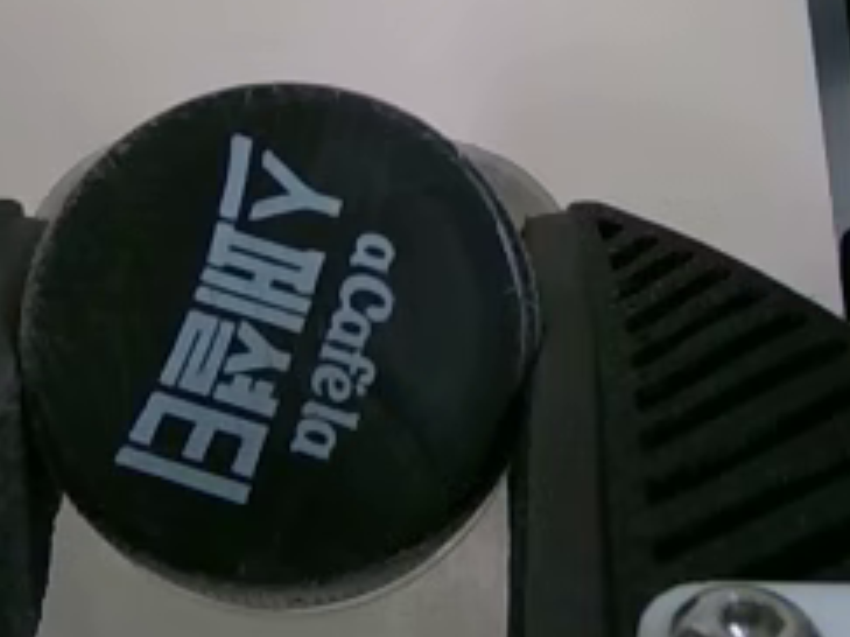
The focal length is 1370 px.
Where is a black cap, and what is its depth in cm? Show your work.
Location: (281, 323)
Edge pixels: (208, 590), (339, 93)
Size in pixels = √((339 − 208)² + (590 − 93)²) = 514 px
Real size ≈ 4.0 cm
Depth = focal length × real size ÷ size in pixels = 1370 × 4.0 ÷ 514 = 10.7 cm
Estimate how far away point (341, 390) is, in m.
0.103
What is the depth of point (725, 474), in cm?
9.0
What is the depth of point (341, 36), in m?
0.342
